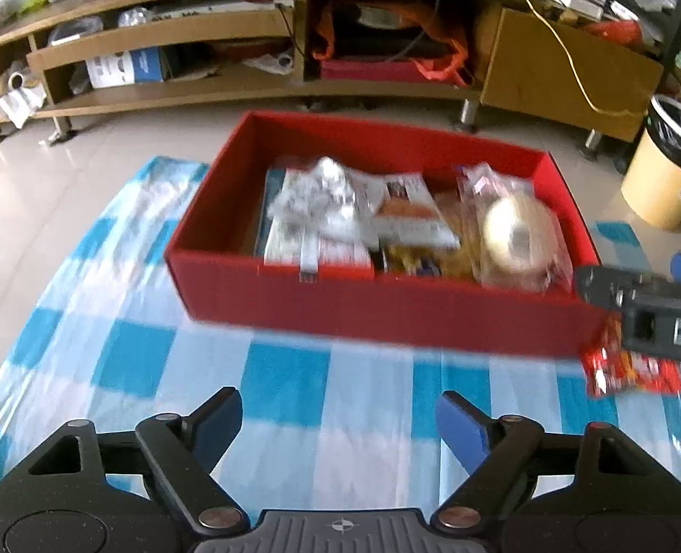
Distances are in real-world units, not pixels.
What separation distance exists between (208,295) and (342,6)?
31.62 inches

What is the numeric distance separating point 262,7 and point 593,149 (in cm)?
91.6

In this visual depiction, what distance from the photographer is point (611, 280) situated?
0.484ft

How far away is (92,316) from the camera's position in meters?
0.28

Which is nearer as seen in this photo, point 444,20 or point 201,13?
point 201,13

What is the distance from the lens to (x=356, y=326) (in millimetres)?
259

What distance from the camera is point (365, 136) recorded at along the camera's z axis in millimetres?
351

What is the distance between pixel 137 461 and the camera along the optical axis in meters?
0.08

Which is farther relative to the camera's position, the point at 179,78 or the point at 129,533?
the point at 179,78

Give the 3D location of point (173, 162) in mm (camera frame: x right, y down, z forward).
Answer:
(-186, -130, 415)

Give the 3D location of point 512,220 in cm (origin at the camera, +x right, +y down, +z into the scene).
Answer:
(11.7, -4.0, 25.9)

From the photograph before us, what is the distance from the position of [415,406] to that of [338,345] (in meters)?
0.07

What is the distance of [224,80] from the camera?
34.08 inches

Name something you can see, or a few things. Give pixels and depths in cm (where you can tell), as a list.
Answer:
- silver foil pack (322,198): 25.1 cm
- long wooden TV stand (289,46)
- round pale cake (512,233): 25.2 cm
- blue-and-white checked tablecloth (289,372): 25.8 cm
- red snack packet (631,366): 25.0 cm
- red open box (387,312): 24.3 cm

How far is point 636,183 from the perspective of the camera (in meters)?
0.81

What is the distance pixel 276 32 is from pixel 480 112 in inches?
24.41

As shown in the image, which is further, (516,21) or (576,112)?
(576,112)

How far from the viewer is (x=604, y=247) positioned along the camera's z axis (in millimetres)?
359
